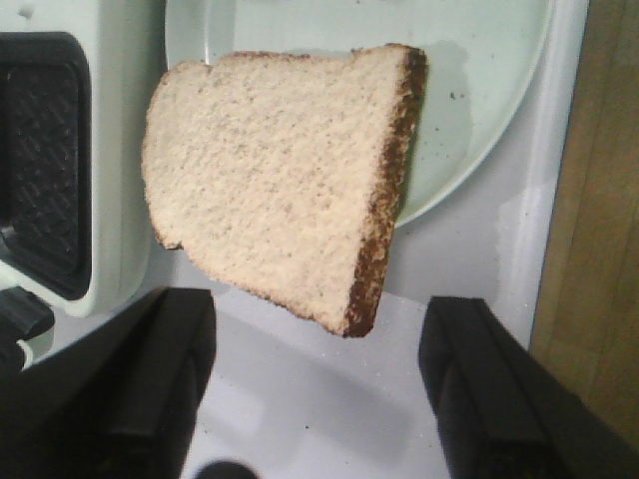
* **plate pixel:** (479, 100)
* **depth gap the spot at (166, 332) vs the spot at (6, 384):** 24 mm
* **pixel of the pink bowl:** not in view
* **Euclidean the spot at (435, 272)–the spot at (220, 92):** 127 mm
